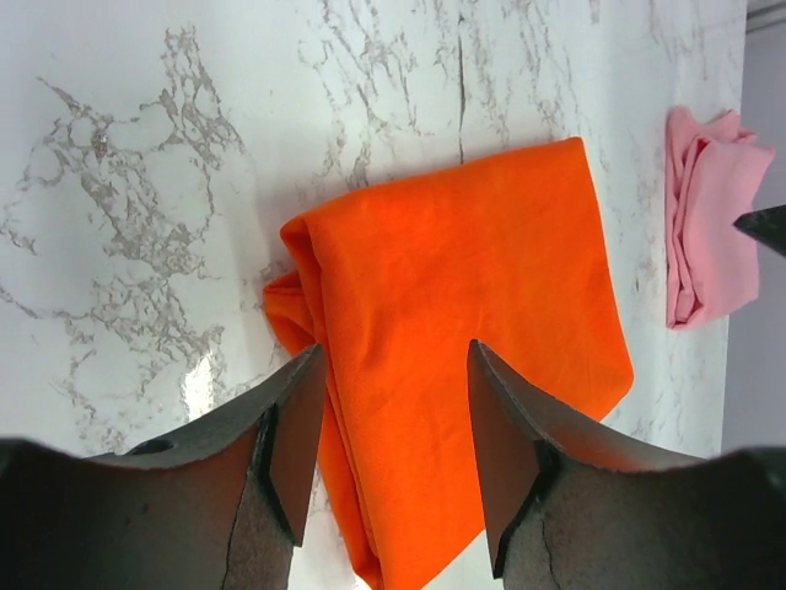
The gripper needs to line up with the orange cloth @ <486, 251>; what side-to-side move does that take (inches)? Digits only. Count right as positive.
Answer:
1.9
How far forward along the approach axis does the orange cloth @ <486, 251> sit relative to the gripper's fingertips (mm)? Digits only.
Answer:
104
